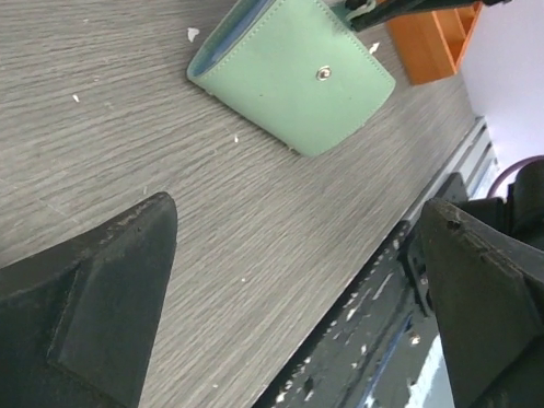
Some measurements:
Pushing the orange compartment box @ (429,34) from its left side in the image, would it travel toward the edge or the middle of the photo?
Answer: the edge
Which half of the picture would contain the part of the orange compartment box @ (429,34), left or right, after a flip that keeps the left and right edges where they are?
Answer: right
